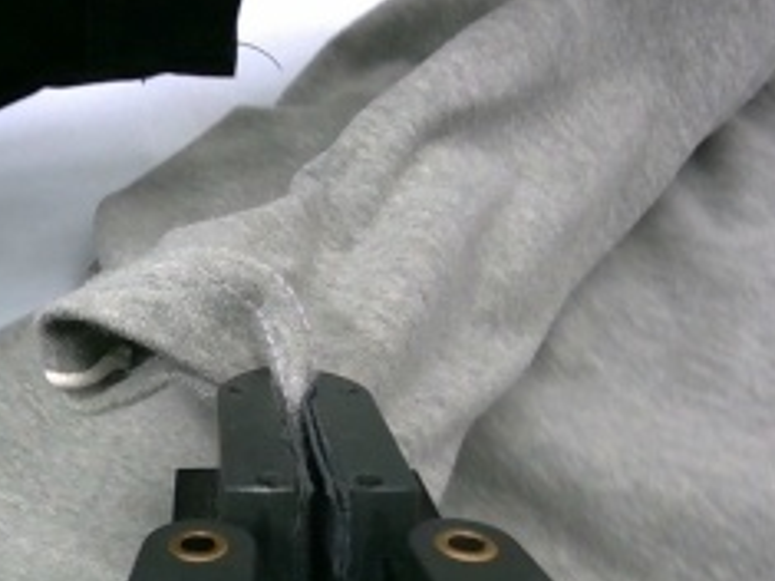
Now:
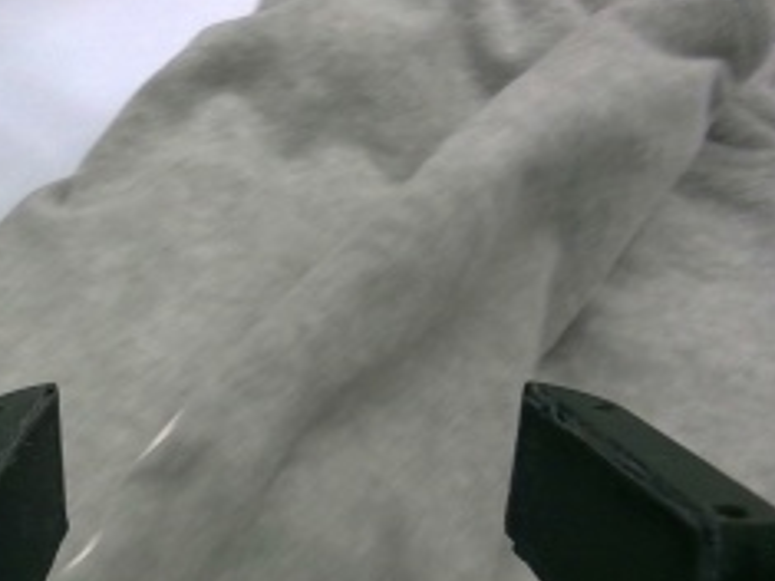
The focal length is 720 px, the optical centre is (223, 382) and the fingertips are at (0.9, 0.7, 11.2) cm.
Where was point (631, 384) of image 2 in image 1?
[723, 303]
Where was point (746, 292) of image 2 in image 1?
out of view
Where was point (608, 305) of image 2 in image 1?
[713, 242]
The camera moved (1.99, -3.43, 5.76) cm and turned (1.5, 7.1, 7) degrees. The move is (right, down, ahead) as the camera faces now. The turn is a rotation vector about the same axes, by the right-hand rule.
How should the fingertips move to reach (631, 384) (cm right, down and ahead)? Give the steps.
Match in image 1: (723, 303)
Lens distortion: small
With the camera's turn undone = (723, 303) rotated by (-1.5, -7.1, -7) degrees = (589, 276)
Shift in y = 276 - 384 = -108 px
Pixels from centre = 276 - 382 = -106 px
Depth = (focal length * move down - pixels from centre * move ahead) / shift = (720 * (-3.43) - (-106) * 5.76) / (-108) = (-2469.6 - (-610.56)) / (-108) = -1859.04 / (-108) = 17.2 cm
Right of the camera = (x - centre x) * depth / focal length = (631 - 223) * 17.2 / 720 = 9.7 cm
Down from the camera = (y - centre y) * depth / focal length = (384 - 382) * 17.2 / 720 = 0.0 cm
From the fingertips = (right, down, depth) - fingertips = (9.7, 0.0, 17.2) - (0.9, 0.7, 11.2) = (8.8, -0.7, 6.0) cm
Would closing now pinch that exact spot? no
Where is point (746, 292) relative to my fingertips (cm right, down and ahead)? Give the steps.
Match in image 1: out of view, so can't triangulate
Depth ~ 18.0 cm
Right of the camera ~ 13.3 cm
Down from the camera ~ -2.3 cm
From the fingertips = (right, down, depth) - fingertips = (13.3, -2.3, 18.0) - (0.9, 0.7, 11.2) = (12.4, -3.0, 6.8) cm
Would closing now pinch that exact spot? no
